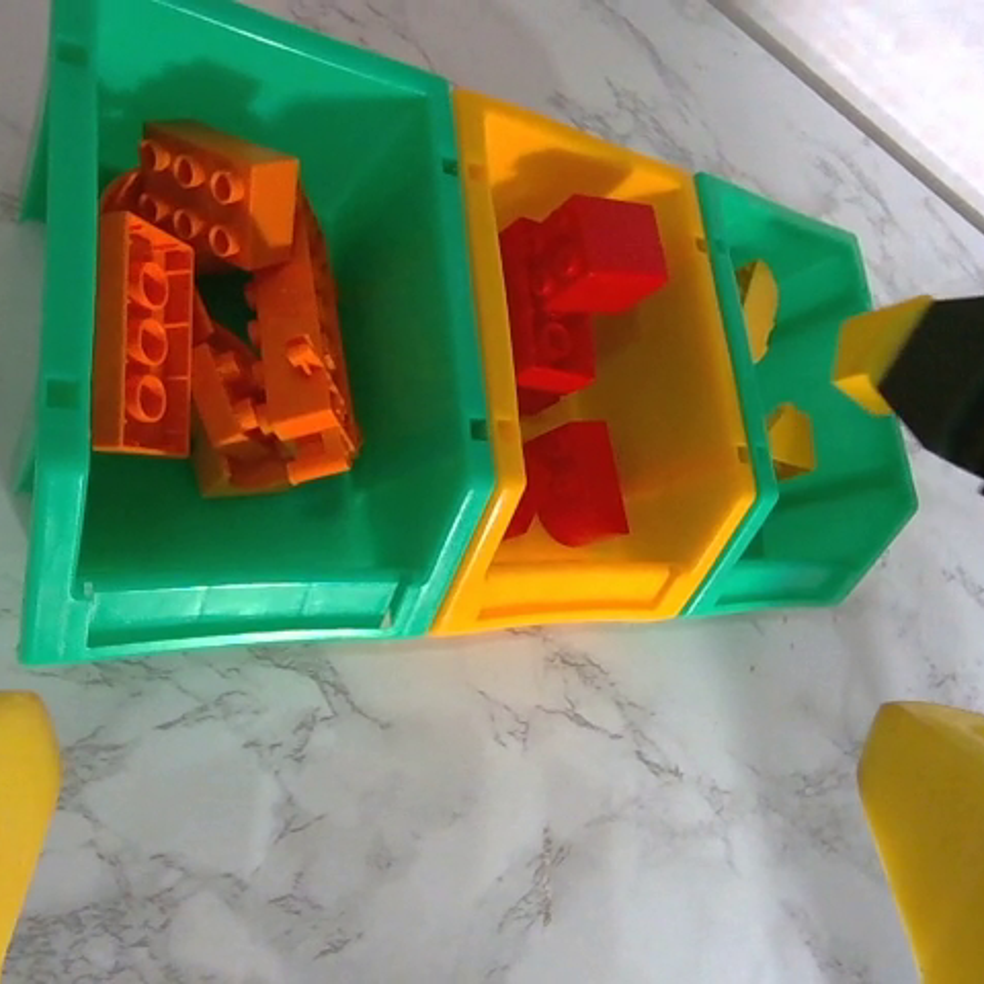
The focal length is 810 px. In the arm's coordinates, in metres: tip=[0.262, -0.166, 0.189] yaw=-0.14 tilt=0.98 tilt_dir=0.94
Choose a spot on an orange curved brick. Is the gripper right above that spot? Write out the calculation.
Orange curved brick: at (146, 265)
Where the gripper would land: (116, 733)
Error right in the image ≈ -0.020 m (measured parallel to the ground, though from here the point appears right of the landing spot)
Error up in the image ≈ 0.124 m
Image right, in the arm's axes = (cos(yaw), sin(yaw)) = (cos(-0.14), sin(-0.14)) = (0.990, -0.140)
Image up, in the arm's axes = (-sin(yaw), cos(yaw)) = (0.140, 0.990)
Move = error right × image right + error up × image up = -0.020 × (0.990, -0.140) + 0.124 × (0.140, 0.990) = (-0.002, 0.126) m
New position = tip + move = (0.262, -0.166) + (-0.002, 0.126) = (0.260, -0.040) m
Distance to move = √((-0.002)² + 0.126²) = 0.126 m
Lined up (within 0.02 m)? 0.126 ≥ 0.02, so no
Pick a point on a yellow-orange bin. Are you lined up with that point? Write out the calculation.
Yellow-orange bin: at (665, 398)
Where the gripper would land: (116, 733)
Error right in the image ≈ 0.183 m
Error up in the image ≈ 0.134 m
Image right, in the arm's axes = (cos(yaw), sin(yaw)) = (cos(-0.14), sin(-0.14)) = (0.990, -0.140)
Image up, in the arm's axes = (-sin(yaw), cos(yaw)) = (0.140, 0.990)
Move = error right × image right + error up × image up = 0.183 × (0.990, -0.140) + 0.134 × (0.140, 0.990) = (0.200, 0.107) m
New position = tip + move = (0.262, -0.166) + (0.200, 0.107) = (0.462, -0.059) m
Distance to move = √(0.200² + 0.107²) = 0.227 m
Lined up (within 0.02 m)? 0.227 ≥ 0.02, so no
